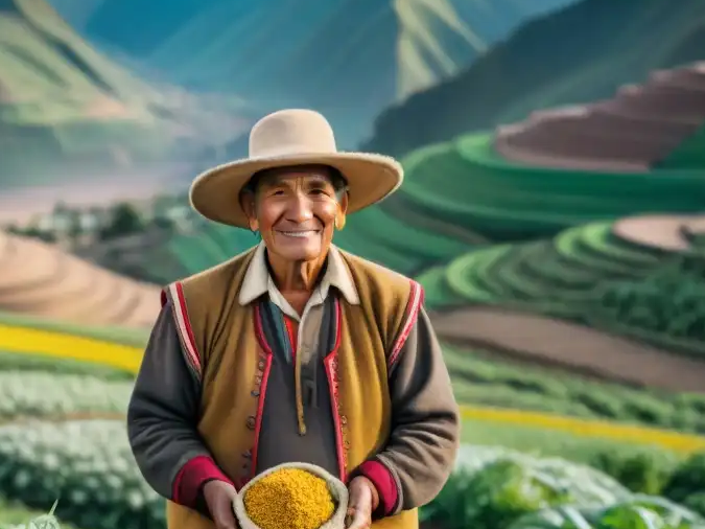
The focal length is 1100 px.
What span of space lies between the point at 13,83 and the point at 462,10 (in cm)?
1343

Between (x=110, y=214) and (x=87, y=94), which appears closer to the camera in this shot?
(x=110, y=214)

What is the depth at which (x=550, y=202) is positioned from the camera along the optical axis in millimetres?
17470

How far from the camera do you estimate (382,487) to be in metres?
2.28

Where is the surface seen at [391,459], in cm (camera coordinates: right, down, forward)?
(8, 41, 232)

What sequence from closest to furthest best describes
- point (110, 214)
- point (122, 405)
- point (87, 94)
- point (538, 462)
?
point (538, 462)
point (122, 405)
point (110, 214)
point (87, 94)

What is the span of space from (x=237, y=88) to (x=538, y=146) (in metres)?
11.6

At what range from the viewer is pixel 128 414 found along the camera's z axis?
239 cm

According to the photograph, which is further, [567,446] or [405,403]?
[567,446]

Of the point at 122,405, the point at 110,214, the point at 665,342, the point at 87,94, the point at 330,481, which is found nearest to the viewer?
the point at 330,481

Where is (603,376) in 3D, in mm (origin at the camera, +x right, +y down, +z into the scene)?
(2555, 1143, 11388)

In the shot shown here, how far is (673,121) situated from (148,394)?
58.8 feet

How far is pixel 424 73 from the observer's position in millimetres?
30948

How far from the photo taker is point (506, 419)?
30.1ft

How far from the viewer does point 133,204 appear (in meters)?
20.9

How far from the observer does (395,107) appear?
94.5 ft

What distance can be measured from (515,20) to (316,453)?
30946 mm

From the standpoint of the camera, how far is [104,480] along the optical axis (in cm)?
554

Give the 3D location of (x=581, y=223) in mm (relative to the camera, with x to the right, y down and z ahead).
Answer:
(3403, -619, 16511)

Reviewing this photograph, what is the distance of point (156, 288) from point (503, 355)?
21.6 ft

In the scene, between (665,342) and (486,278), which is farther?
(486,278)

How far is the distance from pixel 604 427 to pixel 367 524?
7524 millimetres

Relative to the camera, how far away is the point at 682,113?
64.0ft
